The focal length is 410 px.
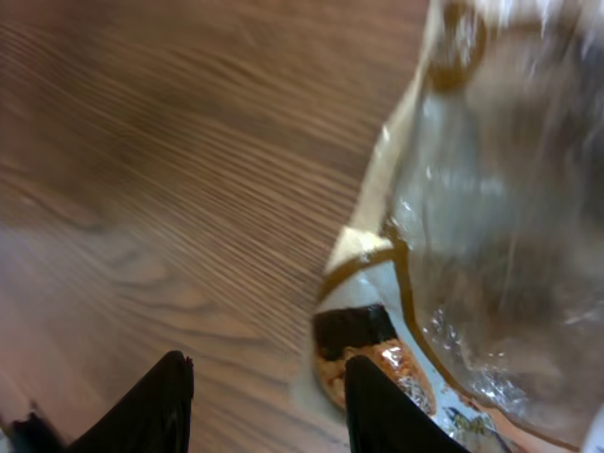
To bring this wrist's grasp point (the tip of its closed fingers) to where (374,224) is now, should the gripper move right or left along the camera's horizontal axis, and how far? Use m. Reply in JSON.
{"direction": "right", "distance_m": 0.031}

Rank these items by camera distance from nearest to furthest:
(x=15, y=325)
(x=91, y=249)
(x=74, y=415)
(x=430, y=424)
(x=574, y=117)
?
(x=430, y=424) → (x=574, y=117) → (x=91, y=249) → (x=74, y=415) → (x=15, y=325)

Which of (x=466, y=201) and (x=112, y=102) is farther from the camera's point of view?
(x=112, y=102)

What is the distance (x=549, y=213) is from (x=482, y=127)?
0.103ft

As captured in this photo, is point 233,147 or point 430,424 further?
point 233,147

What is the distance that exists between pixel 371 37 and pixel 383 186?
0.051 meters

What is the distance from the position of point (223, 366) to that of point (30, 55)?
0.777 ft

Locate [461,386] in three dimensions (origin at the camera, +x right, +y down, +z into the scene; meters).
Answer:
(0.053, 0.054, 0.140)

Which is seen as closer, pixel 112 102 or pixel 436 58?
pixel 436 58

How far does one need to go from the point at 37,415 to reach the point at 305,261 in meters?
0.324

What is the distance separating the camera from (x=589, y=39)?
4.33 inches

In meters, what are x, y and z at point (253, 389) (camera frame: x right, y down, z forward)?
(-0.023, 0.078, 0.194)

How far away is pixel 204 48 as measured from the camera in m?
0.178

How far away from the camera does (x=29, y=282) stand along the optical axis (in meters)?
0.306

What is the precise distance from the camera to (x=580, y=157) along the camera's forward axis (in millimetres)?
115

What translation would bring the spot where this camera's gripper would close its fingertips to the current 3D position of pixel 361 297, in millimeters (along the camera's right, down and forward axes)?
(28, -8, 59)

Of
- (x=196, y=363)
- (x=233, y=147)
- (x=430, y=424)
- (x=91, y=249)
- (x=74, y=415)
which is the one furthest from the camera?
(x=74, y=415)

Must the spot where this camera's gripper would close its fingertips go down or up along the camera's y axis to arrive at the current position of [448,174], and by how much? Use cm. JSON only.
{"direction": "up", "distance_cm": 5.1}

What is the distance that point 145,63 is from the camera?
7.87 inches

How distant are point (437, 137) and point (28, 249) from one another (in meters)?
0.307

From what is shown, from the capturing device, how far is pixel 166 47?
0.190 m

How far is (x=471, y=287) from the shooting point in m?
0.135

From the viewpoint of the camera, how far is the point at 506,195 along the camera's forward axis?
0.412 feet

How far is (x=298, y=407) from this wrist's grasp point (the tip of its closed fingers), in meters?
0.097

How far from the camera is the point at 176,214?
0.668 ft

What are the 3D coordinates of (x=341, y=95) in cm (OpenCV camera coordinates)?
(1.4, -4.8, 14.8)

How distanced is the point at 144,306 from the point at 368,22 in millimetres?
186
